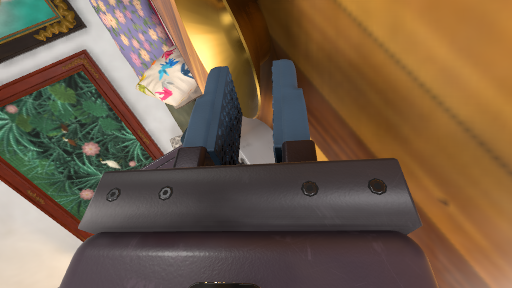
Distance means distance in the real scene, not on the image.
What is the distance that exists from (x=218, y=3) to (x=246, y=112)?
83 mm

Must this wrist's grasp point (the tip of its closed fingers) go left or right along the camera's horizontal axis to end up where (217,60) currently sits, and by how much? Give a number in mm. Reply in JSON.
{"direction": "left", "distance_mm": 35}

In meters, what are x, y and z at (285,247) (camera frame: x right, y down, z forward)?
(0.007, 0.025, 0.055)

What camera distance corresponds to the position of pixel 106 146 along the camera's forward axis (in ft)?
6.270

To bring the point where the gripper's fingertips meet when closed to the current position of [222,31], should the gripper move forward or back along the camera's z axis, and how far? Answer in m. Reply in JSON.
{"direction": "forward", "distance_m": 0.060}

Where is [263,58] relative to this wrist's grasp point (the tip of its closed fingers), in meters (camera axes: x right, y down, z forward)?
(0.006, -0.033, 0.037)

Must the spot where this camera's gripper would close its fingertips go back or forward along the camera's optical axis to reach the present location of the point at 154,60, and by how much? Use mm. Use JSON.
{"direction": "forward", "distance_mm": 1258}

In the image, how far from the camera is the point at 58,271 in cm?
210.1

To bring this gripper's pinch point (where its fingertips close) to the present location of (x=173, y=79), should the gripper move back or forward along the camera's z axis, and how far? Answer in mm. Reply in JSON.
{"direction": "forward", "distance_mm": 1203}

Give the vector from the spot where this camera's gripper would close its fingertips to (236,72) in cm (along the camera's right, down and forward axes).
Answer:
(-1.7, -3.3, 7.1)

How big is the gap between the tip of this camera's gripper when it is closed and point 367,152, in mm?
76

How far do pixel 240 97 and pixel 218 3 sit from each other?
72 millimetres

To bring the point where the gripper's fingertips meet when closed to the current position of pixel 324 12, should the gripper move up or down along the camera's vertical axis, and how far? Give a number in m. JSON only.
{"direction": "up", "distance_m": 0.032}

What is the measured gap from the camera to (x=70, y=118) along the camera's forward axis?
1738 mm

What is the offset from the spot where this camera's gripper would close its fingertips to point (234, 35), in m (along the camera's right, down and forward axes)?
(-0.018, -0.062, 0.063)

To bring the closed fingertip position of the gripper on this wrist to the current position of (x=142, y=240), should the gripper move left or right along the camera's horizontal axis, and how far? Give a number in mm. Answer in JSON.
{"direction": "left", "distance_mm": 31}

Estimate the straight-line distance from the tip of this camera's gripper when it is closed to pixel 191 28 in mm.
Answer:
116

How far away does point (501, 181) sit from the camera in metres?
0.080

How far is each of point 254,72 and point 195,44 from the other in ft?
0.379

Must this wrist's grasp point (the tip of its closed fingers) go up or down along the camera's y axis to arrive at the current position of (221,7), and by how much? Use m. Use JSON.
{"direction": "up", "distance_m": 0.073}
